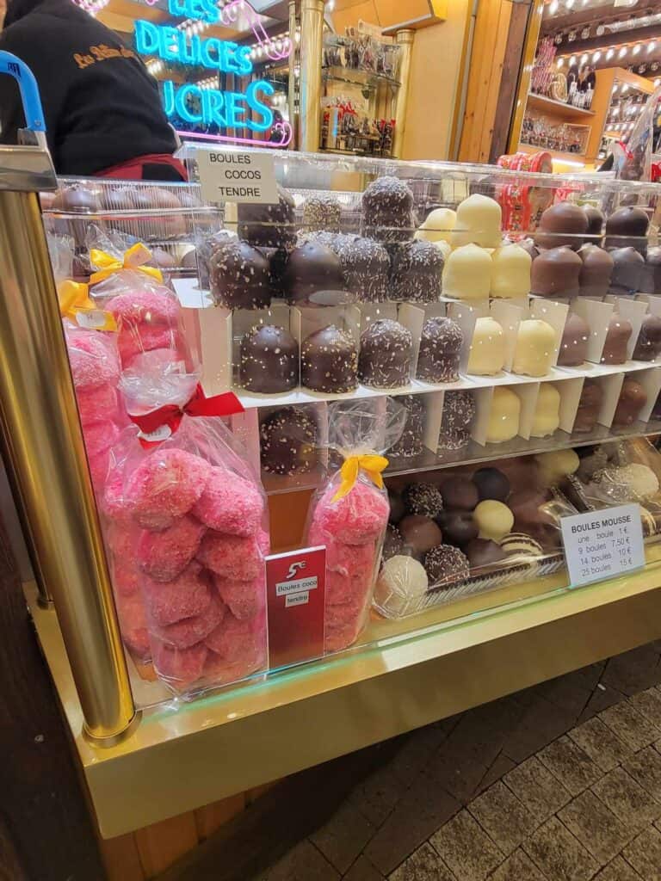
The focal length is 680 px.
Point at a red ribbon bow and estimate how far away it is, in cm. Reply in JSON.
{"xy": [176, 414], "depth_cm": 53.1}
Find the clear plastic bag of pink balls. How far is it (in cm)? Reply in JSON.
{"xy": [194, 555], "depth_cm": 54.9}
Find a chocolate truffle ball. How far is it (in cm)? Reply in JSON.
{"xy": [240, 276], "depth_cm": 62.7}
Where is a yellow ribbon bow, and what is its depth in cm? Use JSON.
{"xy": [124, 263], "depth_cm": 69.9}
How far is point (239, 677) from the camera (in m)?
0.62
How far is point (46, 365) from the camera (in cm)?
40.2
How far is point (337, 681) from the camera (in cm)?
63.8
